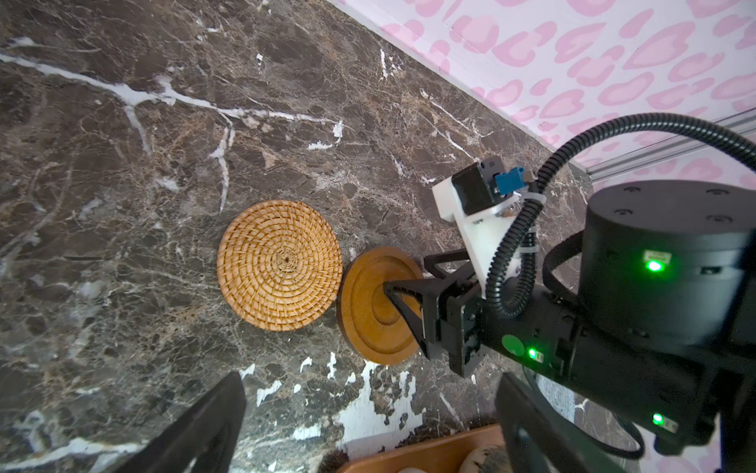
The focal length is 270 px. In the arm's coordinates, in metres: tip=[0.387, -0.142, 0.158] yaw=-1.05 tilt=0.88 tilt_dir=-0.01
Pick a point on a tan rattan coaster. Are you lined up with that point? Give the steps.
Tan rattan coaster: at (280, 264)
Spot straight below the gripper: (269, 346)
Offset right in the image ≈ 0.002 m
Offset up in the image ≈ 0.062 m
Image right, in the arm's axes = (cos(yaw), sin(yaw)) = (cos(-1.05), sin(-1.05)) = (0.498, -0.867)
Image up, in the arm's axes = (-sin(yaw), cos(yaw)) = (0.867, 0.498)
Move = offset right × image right + offset up × image up = 0.002 × (0.498, -0.867) + 0.062 × (0.867, 0.498) = (0.055, 0.029) m
New position = tip + move = (0.387, -0.142) + (0.055, 0.029) = (0.442, -0.113) m
Length of the move = √(0.055² + 0.029²) = 0.062 m
Lined up (within 0.02 m)? 0.062 ≥ 0.02, so no
